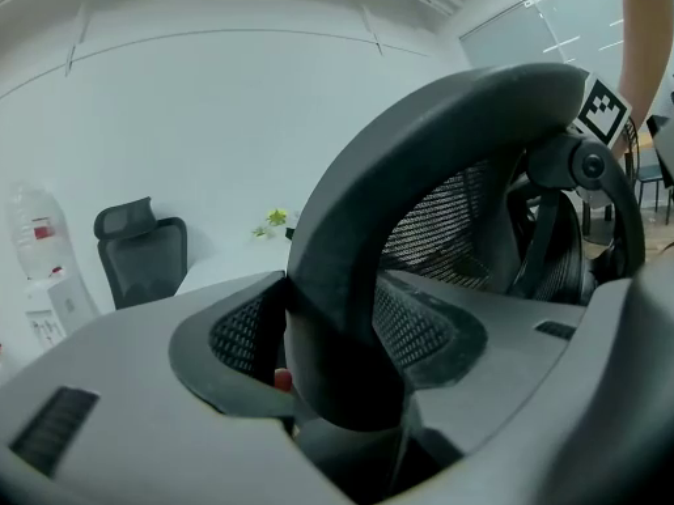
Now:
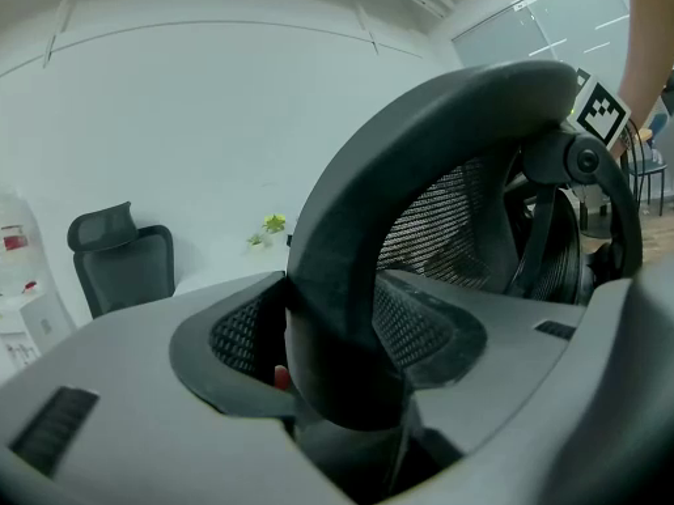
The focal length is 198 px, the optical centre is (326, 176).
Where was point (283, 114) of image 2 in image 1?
[287, 117]
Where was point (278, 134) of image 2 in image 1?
[282, 135]
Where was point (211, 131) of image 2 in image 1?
[221, 133]
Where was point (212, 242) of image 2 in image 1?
[222, 233]
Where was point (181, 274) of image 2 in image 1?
[193, 259]
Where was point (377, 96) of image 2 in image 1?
[380, 97]
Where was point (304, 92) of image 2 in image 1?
[308, 95]
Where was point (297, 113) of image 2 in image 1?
[301, 115]
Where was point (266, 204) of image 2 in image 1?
[270, 200]
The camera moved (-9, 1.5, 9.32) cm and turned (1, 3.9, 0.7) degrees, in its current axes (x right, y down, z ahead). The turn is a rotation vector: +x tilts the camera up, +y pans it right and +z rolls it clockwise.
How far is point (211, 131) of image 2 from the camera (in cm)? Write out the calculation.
In image 1: (221, 133)
Lens distortion: too large to triangulate
Depth by eye ~ 104.1 cm
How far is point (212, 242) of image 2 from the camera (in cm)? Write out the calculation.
In image 1: (222, 233)
Lens distortion: too large to triangulate
Depth by eye ~ 95.4 cm
